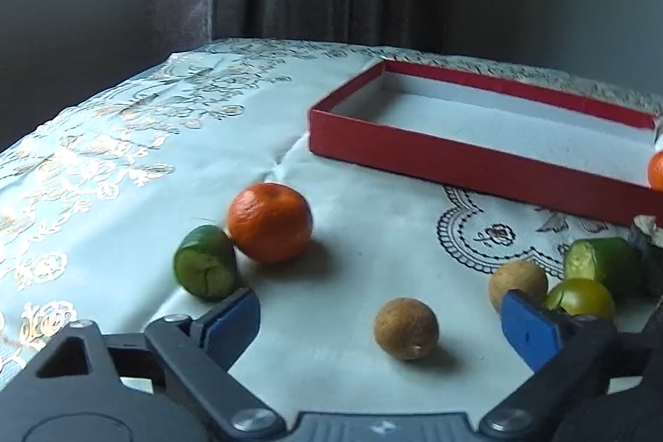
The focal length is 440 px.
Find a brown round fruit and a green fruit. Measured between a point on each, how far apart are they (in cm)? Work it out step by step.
Brown round fruit: at (406, 331), depth: about 16.5 cm
Green fruit: at (205, 257), depth: about 18.5 cm
Difference in the image plane: about 9.3 cm
Depth difference = 18.5 - 16.5 = 2.0 cm
Distance = sqrt(difference in the image plane^2 + depth difference^2) = sqrt(9.3^2 + 2.0^2) = 9.5 cm
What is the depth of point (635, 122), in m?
0.404
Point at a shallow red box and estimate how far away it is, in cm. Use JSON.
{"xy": [562, 151], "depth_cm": 36.9}
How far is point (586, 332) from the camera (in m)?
0.089
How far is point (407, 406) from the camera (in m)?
0.150
